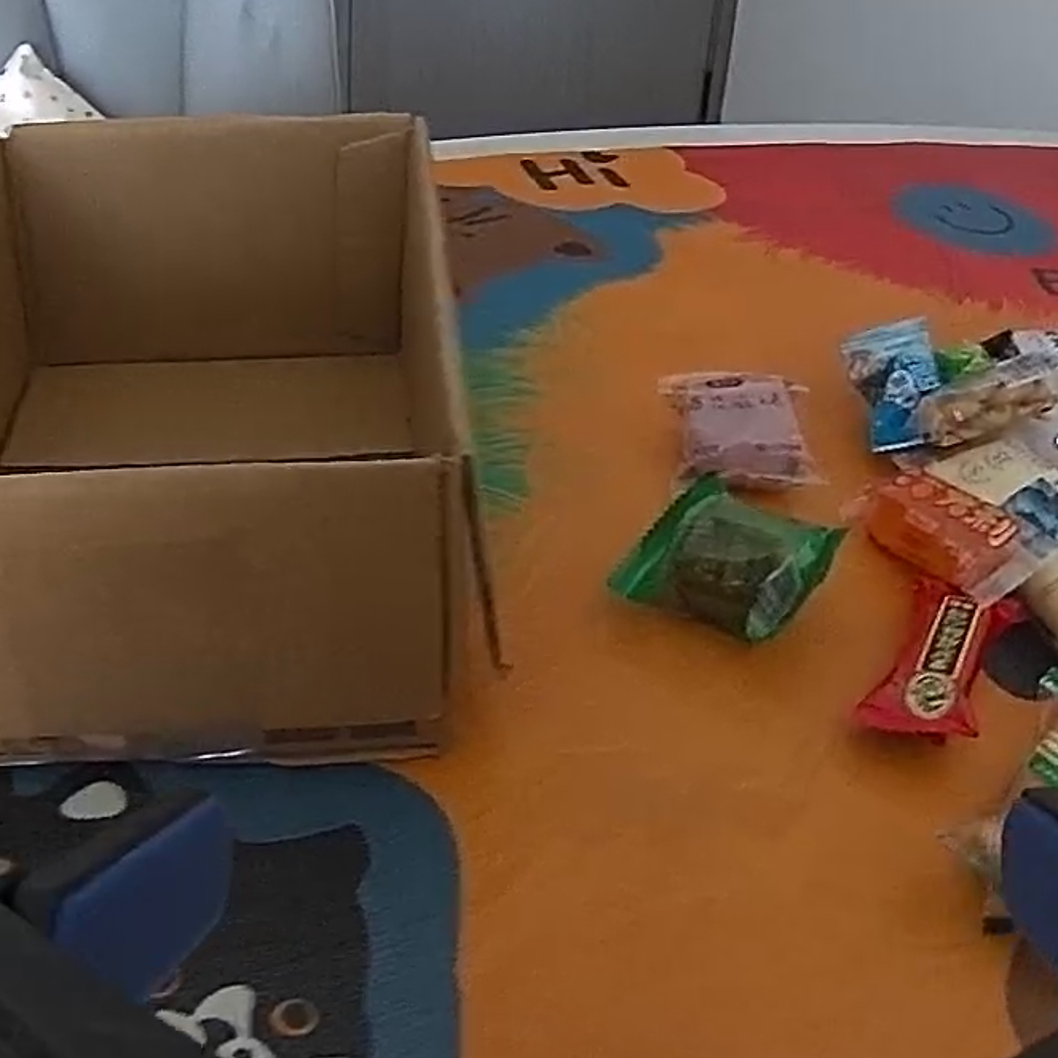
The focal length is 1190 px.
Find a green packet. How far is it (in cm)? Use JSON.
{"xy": [718, 560], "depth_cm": 33.3}
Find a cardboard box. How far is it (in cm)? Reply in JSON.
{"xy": [134, 481], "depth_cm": 22.5}
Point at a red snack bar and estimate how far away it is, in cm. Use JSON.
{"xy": [923, 690], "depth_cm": 31.8}
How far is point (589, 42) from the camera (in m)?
2.048
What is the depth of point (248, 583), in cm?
24.6
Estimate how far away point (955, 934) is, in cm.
27.5
